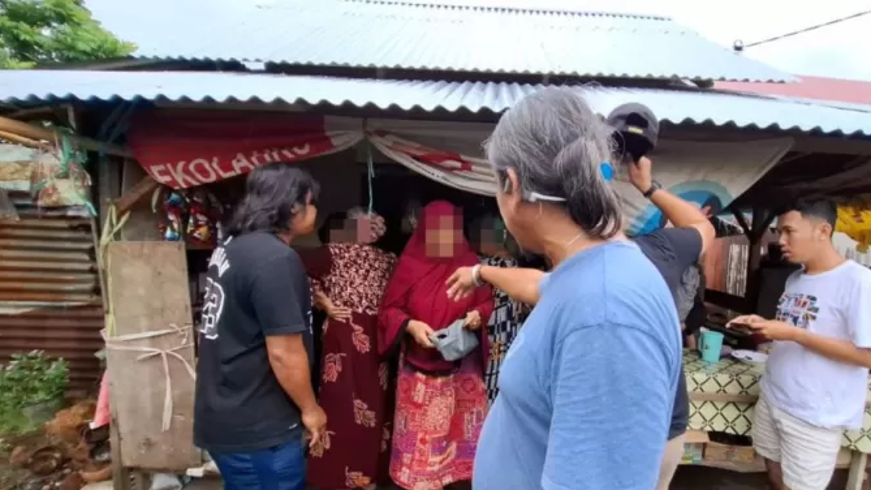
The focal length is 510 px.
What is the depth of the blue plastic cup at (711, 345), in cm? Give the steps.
Endpoints: (711, 330), (711, 363)
Physical span ≈ 21.8 cm
Span in pixels = 363 - 330 = 33 px
Depth = focal length · physical span / span in pixels = 510 · 21.8 / 33 = 336.9 cm
